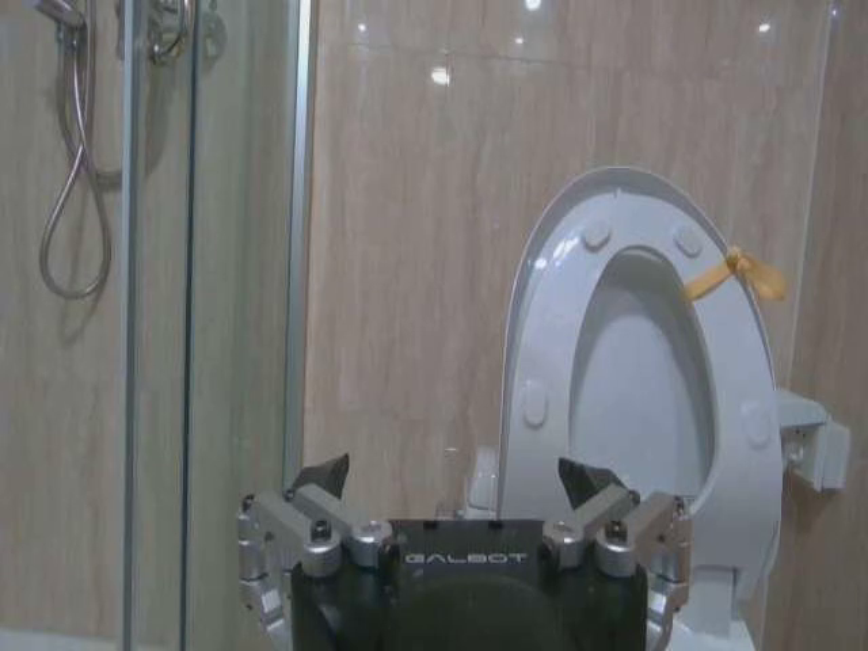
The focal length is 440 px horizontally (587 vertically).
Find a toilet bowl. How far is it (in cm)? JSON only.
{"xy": [638, 380], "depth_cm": 68.9}
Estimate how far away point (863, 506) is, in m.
0.791
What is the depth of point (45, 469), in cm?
98.7
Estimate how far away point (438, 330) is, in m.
0.992
